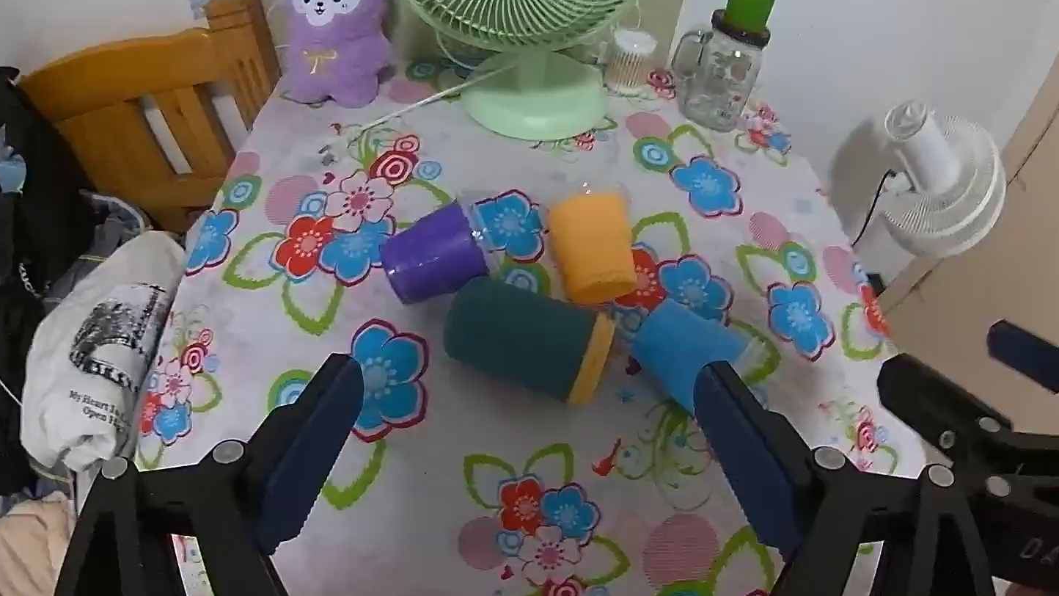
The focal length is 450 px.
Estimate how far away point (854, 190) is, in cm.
83.8
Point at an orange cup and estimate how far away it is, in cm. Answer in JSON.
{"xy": [588, 224], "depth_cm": 34.4}
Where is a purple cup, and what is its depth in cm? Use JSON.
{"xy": [433, 257], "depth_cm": 31.8}
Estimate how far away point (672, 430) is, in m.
0.30
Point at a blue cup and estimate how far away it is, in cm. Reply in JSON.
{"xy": [674, 343], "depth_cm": 28.8}
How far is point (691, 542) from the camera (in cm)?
24.7
